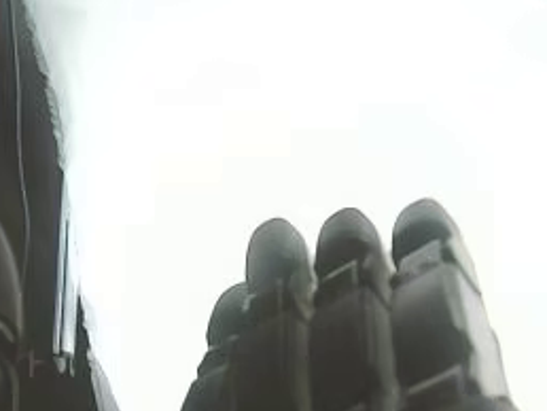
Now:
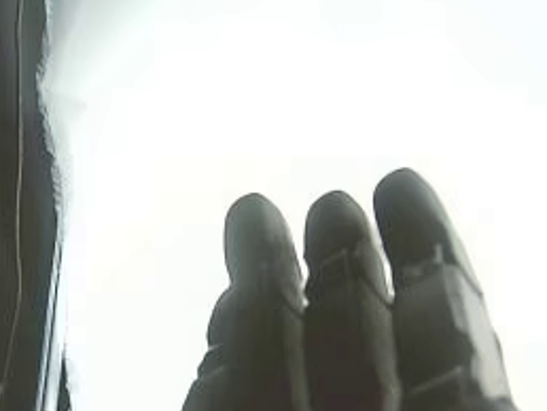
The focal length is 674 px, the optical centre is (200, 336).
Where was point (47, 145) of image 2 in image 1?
[39, 65]
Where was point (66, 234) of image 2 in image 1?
[69, 161]
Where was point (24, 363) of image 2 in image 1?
[38, 299]
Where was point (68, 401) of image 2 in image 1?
[87, 340]
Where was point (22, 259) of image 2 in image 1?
[26, 191]
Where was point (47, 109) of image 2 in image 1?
[35, 23]
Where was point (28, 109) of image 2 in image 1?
[19, 26]
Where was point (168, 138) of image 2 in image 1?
[166, 43]
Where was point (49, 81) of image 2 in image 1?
out of view
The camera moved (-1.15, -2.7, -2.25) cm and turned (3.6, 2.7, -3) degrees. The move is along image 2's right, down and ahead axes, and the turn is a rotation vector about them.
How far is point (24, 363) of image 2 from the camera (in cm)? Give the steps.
Same point in image 1: (38, 299)
Lens distortion: small
Corrected for the turn = (38, 299) rotated by (-3.6, -2.7, 3) degrees = (5, 332)
Disparity in y = 332 - 363 = -31 px
Pixels from centre = 332 - 336 = -4 px
Depth = (focal length * move down - pixels from centre * move ahead) / disparity = (674 * (-2.7) - (-4) * (-2.25)) / (-31) = (-1819.8 - 9) / (-31) = -1828.8 / (-31) = 59.0 cm
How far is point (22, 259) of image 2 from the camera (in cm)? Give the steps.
Same point in image 1: (26, 191)
Lens distortion: small
Corrected for the turn = (26, 191) rotated by (-3.6, -2.7, 3) degrees = (1, 223)
Disparity in y = 223 - 259 = -36 px
Pixels from centre = 223 - 336 = -113 px
Depth = (focal length * move down - pixels from centre * move ahead) / disparity = (674 * (-2.7) - (-113) * (-2.25)) / (-36) = (-1819.8 - 254.25) / (-36) = -2074.05 / (-36) = 57.6 cm
